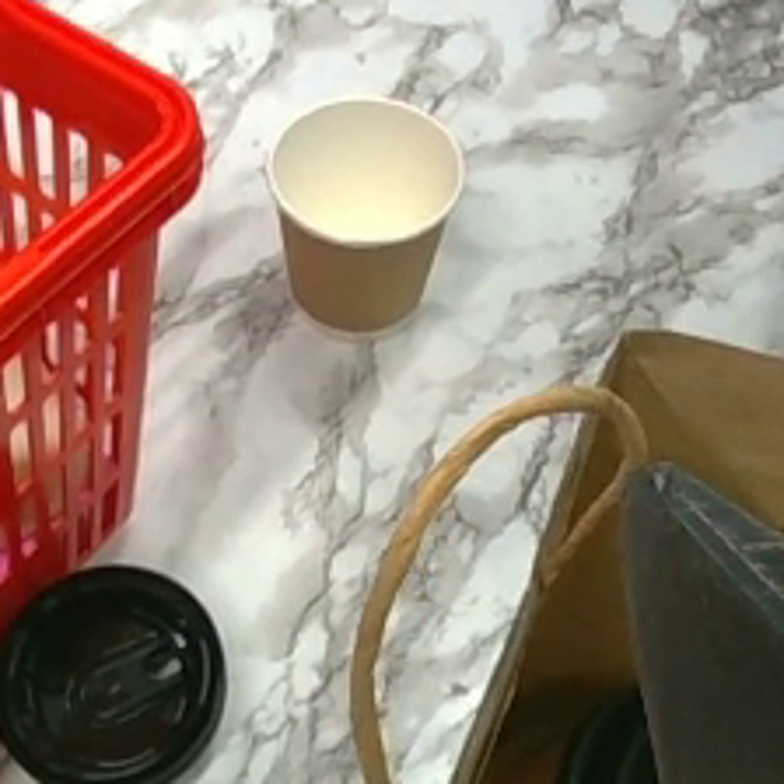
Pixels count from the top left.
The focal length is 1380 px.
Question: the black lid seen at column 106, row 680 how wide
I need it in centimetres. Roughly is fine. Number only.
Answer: 9

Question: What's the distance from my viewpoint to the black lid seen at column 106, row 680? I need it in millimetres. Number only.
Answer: 539

